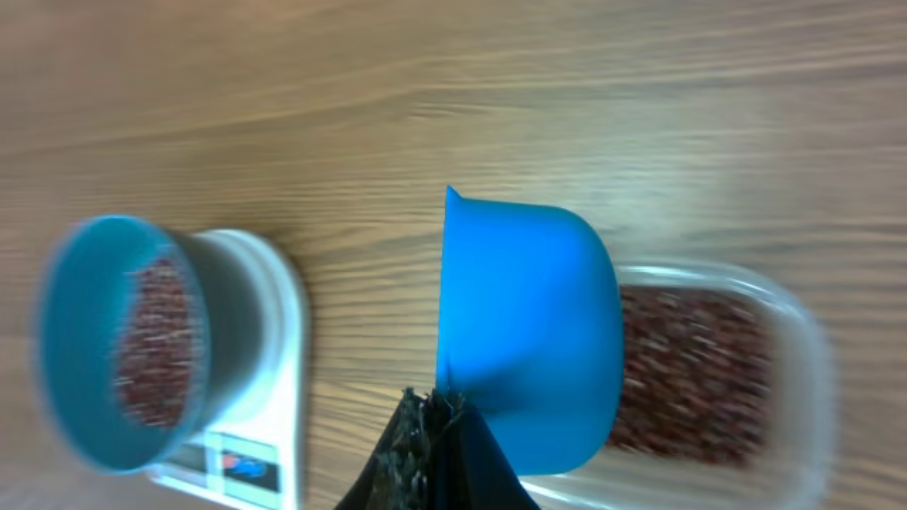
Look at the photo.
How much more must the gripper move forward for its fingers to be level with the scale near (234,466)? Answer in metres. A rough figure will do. In the pointing direction, the distance still to close between the jaws and the scale near (234,466) is 0.19 m.
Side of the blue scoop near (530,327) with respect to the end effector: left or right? In this image, the blue scoop near (530,327) sits on the gripper's right.
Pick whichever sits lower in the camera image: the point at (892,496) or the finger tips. The point at (892,496) is lower in the camera image.
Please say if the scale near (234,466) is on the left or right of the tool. The lateral correction needed for the scale near (234,466) is to the left.
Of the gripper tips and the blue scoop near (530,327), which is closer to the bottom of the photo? The gripper tips are nearer the bottom of the photo than the blue scoop near (530,327).
